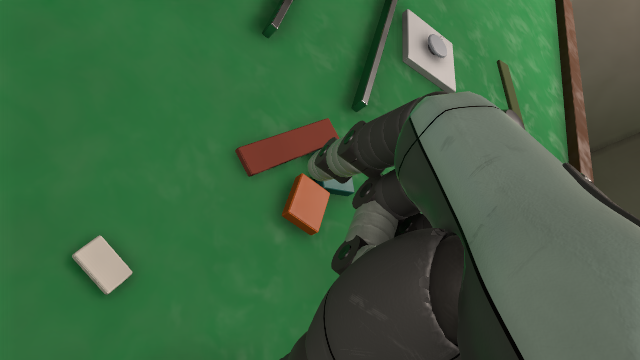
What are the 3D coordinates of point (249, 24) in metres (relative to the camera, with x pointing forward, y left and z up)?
(0.603, 0.085, 0.187)

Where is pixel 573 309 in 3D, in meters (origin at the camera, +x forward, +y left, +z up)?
(0.072, -0.037, -0.019)

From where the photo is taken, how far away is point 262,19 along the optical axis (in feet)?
2.037

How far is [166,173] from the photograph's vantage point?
1.498 ft

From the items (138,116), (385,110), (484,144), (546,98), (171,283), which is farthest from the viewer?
(546,98)

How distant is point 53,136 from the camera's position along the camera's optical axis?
1.329ft

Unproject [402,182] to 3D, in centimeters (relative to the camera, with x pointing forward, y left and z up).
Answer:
(12.8, -2.1, -0.1)

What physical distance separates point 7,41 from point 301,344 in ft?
1.346

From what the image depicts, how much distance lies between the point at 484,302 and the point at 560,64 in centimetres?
137.4

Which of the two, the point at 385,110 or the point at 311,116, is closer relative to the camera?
the point at 311,116

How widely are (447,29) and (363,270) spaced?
0.919 meters

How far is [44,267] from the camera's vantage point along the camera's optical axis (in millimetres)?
365

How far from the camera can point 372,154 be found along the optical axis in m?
0.168

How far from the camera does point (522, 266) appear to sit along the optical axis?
0.081 m

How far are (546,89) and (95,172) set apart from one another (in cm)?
104.0

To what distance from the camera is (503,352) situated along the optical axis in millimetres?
76

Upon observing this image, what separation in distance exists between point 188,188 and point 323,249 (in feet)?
0.529

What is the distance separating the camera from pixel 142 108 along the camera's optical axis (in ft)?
1.530

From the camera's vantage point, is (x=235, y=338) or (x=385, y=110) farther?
(x=385, y=110)

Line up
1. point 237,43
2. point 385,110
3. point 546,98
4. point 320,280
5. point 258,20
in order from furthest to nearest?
point 546,98 → point 385,110 → point 258,20 → point 237,43 → point 320,280

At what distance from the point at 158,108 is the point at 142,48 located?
0.066 metres

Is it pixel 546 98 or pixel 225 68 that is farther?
pixel 546 98

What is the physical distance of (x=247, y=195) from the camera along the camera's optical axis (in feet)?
1.655
